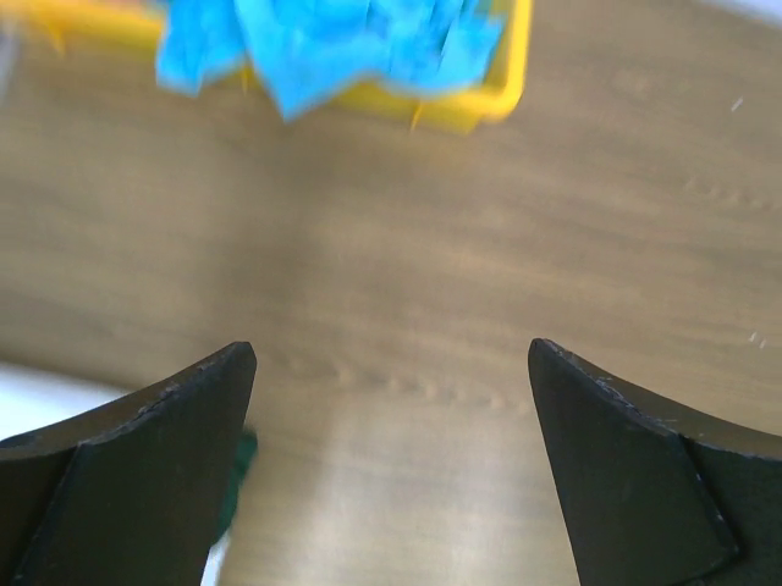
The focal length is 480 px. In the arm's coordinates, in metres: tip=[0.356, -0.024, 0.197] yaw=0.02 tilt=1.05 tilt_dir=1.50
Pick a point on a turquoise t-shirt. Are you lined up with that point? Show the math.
Turquoise t-shirt: at (331, 37)
Spot straight below the gripper: (347, 366)
Offset right in the picture ≈ -0.018 m
Offset up in the picture ≈ 0.182 m
Picture right, in the arm's axes = (cos(yaw), sin(yaw)) = (cos(0.02), sin(0.02)) = (1.000, 0.020)
Picture up, in the arm's axes = (-sin(yaw), cos(yaw)) = (-0.020, 1.000)
Move = offset right × picture right + offset up × picture up = -0.018 × (1.000, 0.020) + 0.182 × (-0.020, 1.000) = (-0.022, 0.182) m
Goal = tip + move = (0.356, -0.024) + (-0.022, 0.182) = (0.334, 0.158) m
Length of the move = √((-0.022)² + 0.182²) = 0.183 m
Lined up (within 0.02 m)? 0.183 ≥ 0.02, so no
